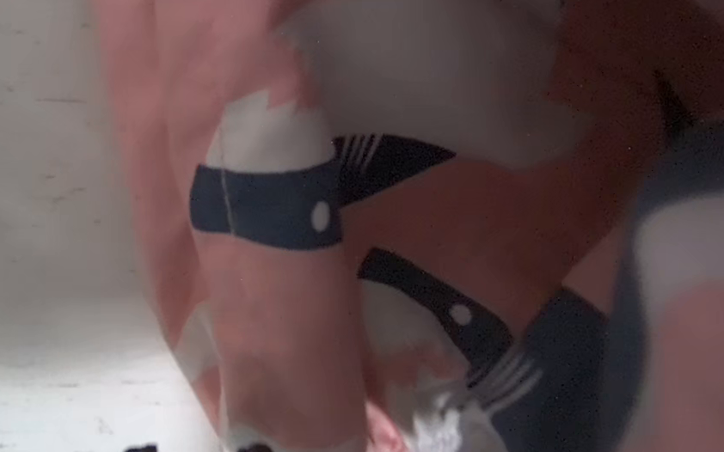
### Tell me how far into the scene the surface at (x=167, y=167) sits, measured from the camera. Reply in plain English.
The depth is 106 millimetres.

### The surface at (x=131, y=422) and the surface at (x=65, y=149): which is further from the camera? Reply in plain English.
The surface at (x=131, y=422) sits farther back.

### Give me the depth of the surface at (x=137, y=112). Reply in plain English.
103 millimetres.

